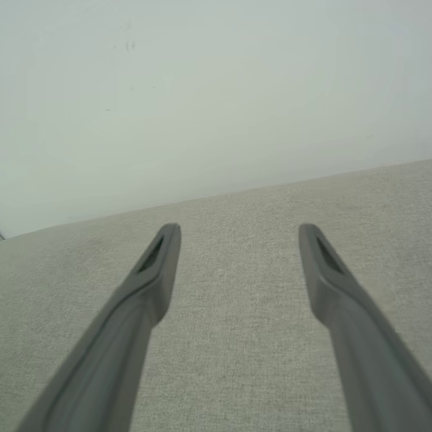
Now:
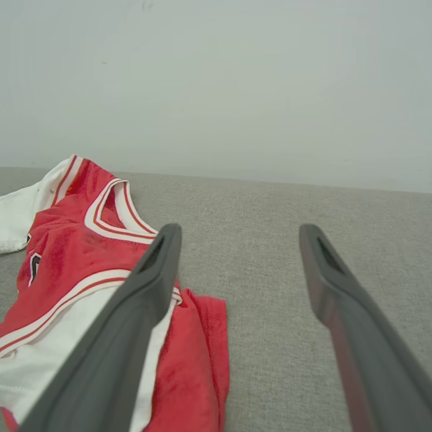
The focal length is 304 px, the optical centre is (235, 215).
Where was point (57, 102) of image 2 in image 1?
[75, 157]
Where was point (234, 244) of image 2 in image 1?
[261, 261]
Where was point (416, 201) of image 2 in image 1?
out of view
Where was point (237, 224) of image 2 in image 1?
[261, 238]
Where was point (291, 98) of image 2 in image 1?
[292, 91]
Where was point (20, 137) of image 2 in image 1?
[51, 197]
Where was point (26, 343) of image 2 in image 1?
hidden
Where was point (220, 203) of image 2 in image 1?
[240, 219]
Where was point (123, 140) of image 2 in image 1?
[141, 176]
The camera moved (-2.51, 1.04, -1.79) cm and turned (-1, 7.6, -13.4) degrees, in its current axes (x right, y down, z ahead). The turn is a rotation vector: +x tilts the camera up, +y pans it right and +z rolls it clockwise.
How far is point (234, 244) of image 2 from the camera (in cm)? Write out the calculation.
Same point in image 1: (261, 261)
Lens distortion: small
With the camera's turn undone = (261, 261) rotated by (1, -7.6, 13.4) degrees = (210, 256)
Shift in x = 210 - 234 = -24 px
Pixels from centre = 210 - 235 = -25 px
Depth = (focal length * move right - pixels from centre * move ahead) / shift = (304 * (-2.51) - (-25) * (-1.79)) / (-24) = (-763.04 - 44.75) / (-24) = -807.79 / (-24) = 33.7 cm
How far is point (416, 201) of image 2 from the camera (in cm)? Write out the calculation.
Same point in image 1: out of view, so can't triangulate
Estimated depth ≈ 42.7 cm
